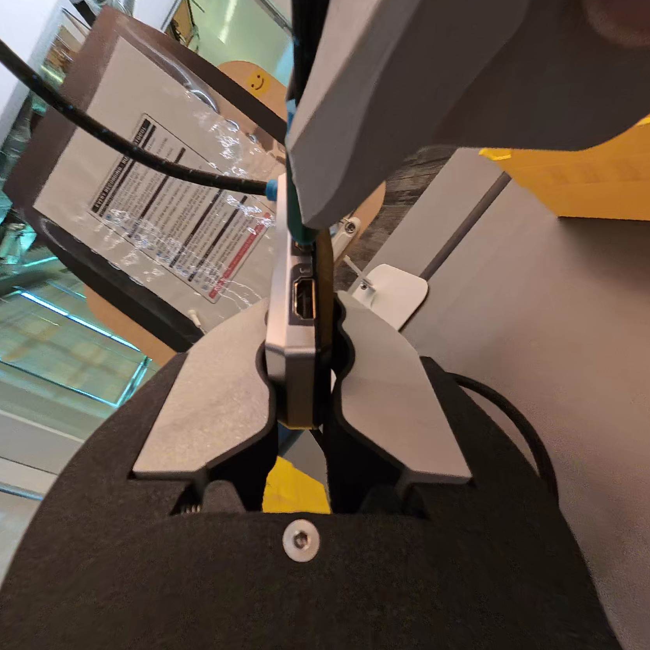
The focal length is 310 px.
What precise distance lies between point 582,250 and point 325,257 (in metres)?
0.285

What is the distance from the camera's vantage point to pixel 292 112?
0.081m

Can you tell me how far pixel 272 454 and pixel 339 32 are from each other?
8.2cm

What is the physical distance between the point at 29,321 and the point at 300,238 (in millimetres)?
5625

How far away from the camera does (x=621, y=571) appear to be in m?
0.171

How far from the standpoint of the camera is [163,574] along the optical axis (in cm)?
4.5

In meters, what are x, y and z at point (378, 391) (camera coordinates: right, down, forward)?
(0.013, 0.017, 0.083)

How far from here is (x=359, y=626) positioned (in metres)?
0.042

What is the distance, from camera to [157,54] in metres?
0.308

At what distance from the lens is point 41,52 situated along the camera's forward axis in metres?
1.859

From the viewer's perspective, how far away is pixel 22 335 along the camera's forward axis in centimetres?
376.1

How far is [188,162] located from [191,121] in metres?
0.041

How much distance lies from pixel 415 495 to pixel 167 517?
0.046 metres

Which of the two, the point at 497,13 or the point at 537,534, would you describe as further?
the point at 537,534

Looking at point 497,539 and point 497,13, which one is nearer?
point 497,13

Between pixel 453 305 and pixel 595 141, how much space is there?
1.030 ft

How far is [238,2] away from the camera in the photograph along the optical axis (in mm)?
3234

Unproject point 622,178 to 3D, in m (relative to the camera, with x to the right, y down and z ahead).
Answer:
(0.198, -0.099, 0.223)

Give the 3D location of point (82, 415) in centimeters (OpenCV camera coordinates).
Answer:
(-237.4, 87.4, 293.0)

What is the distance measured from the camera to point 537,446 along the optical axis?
22.3 centimetres
